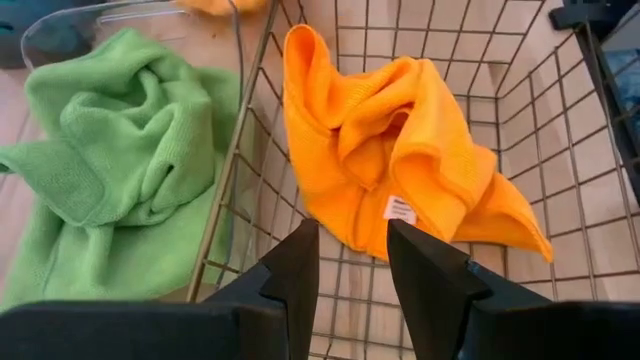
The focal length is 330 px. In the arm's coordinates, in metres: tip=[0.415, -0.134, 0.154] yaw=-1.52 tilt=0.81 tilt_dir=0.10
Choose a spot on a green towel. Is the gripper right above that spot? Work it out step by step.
Green towel: pixel (134, 111)
Spot straight below the gripper: (348, 297)
Error right in the image ≈ -0.146 m
Error up in the image ≈ 0.115 m
Image right, in the arm's axes = (cos(yaw), sin(yaw)) = (cos(-1.52), sin(-1.52)) = (0.051, -0.999)
Image up, in the arm's axes = (-sin(yaw), cos(yaw)) = (0.999, 0.051)
Move = error right * image right + error up * image up = -0.146 * (0.051, -0.999) + 0.115 * (0.999, 0.051) = (0.107, 0.152) m
Target = tip + move = (0.415, -0.134) + (0.107, 0.152) = (0.522, 0.018) m
Length of the move = sqrt(0.107^2 + 0.152^2) = 0.186 m
Lined up (within 0.02 m)? 0.186 >= 0.02, so no
